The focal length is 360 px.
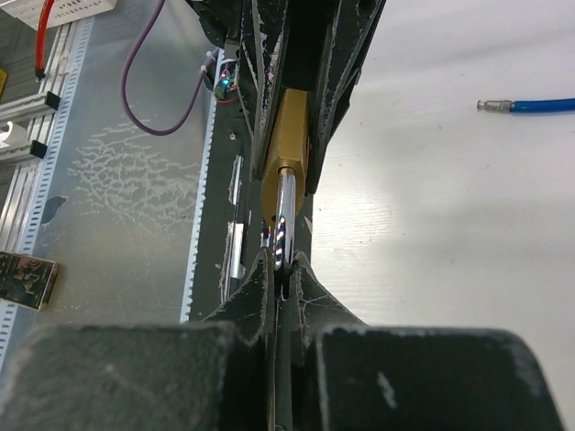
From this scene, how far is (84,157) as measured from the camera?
2.072 feet

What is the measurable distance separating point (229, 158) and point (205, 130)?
0.072 m

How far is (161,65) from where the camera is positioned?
2.043 feet

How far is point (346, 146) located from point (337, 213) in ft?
0.282

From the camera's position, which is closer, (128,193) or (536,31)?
(536,31)

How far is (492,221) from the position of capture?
351mm

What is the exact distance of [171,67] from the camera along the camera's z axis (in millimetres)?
611

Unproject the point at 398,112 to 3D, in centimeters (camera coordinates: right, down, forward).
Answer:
(13.2, -12.3, 42.4)

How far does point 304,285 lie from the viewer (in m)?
0.102

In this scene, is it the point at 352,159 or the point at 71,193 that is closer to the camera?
the point at 352,159

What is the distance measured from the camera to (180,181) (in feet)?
1.721

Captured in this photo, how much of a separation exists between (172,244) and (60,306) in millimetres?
222

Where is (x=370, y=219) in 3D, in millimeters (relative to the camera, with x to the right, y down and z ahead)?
(92, 5, 401)

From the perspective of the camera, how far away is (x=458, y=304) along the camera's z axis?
34.1 centimetres

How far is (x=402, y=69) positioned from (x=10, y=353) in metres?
0.712

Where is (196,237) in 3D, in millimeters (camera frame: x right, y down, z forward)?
(-122, 29, 483)

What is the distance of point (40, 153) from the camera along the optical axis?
676 mm

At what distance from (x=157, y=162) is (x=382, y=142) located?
341 mm

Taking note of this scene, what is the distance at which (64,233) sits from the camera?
59.2 cm

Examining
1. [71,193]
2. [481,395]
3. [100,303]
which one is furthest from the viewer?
[71,193]

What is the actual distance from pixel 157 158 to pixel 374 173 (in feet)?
1.111

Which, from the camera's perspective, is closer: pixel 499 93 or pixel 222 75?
pixel 499 93

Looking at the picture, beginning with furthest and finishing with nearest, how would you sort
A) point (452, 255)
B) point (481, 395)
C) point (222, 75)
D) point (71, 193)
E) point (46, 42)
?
point (46, 42) > point (71, 193) > point (222, 75) > point (452, 255) > point (481, 395)
